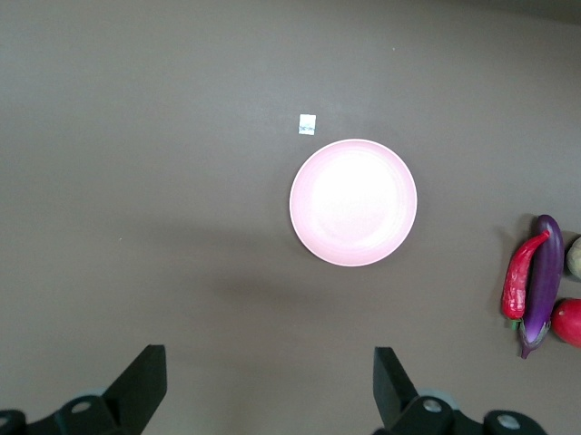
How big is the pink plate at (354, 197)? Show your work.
Actual size ≈ 19.8 cm
Edge pixels: (290, 203), (416, 203)
Apparent size = 416 − 290 = 126 px
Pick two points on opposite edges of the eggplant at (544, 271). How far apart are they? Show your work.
Actual size ≈ 22.1 cm
Edge pixels: (533, 349), (553, 219)
Apparent size = √((553 − 533)² + (349 − 219)²) = 132 px
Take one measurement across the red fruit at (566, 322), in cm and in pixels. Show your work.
Actual size ≈ 6.6 cm
Edge pixels: (566, 300), (566, 341)
Apparent size = 341 − 300 = 41 px
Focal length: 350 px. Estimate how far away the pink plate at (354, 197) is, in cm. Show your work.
Distance from the camera = focal length × actual size ÷ apparent size = 350 × 19.8 ÷ 126 = 55.0 cm
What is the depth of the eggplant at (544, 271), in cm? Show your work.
Distance from the camera = focal length × actual size ÷ apparent size = 350 × 22.1 ÷ 132 = 58.6 cm
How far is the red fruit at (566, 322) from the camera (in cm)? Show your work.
Distance from the camera = focal length × actual size ÷ apparent size = 350 × 6.6 ÷ 41 = 56.3 cm
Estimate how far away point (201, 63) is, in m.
0.530
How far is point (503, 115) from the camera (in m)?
0.554
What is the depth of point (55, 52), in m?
0.523
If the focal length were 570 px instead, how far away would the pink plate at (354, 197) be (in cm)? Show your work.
Distance from the camera = focal length × actual size ÷ apparent size = 570 × 19.8 ÷ 126 = 89.6 cm
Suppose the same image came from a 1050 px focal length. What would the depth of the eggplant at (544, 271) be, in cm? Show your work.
Distance from the camera = focal length × actual size ÷ apparent size = 1050 × 22.1 ÷ 132 = 175.8 cm
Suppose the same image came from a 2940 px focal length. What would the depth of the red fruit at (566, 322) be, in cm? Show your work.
Distance from the camera = focal length × actual size ÷ apparent size = 2940 × 6.6 ÷ 41 = 473.3 cm
